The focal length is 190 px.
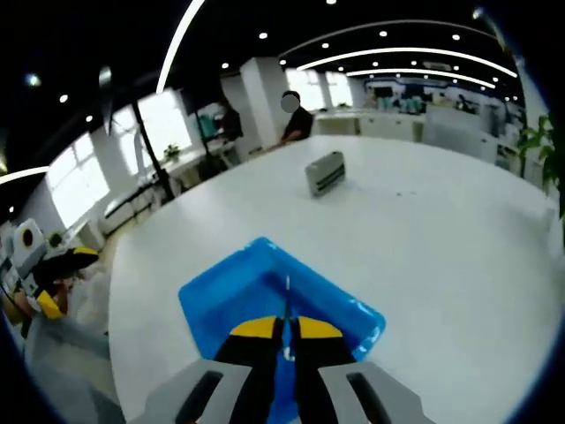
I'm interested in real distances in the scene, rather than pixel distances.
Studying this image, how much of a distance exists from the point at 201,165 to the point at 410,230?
2.678 metres

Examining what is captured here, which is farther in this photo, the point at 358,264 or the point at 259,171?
the point at 259,171

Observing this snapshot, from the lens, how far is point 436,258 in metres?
0.187

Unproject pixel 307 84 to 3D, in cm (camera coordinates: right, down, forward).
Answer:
(64.4, -404.1, 420.5)

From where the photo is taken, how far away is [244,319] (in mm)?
189

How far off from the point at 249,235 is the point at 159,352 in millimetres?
248

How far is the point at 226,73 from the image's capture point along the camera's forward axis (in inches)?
121.12

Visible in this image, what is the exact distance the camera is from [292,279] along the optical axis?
19.7 centimetres

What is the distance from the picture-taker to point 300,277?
0.179m

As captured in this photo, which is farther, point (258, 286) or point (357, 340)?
point (258, 286)

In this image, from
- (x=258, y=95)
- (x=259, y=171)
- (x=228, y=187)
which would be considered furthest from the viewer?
(x=258, y=95)

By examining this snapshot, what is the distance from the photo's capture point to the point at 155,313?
0.694 ft

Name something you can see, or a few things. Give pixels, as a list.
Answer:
- tweezers (288, 299)

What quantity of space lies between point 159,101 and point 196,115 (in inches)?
101.94

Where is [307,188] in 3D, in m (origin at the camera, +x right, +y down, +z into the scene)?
(0.054, -0.087, 0.438)

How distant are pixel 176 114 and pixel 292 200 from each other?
4140mm

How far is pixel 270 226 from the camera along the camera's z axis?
1.107ft

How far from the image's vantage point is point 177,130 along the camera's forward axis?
309.5cm
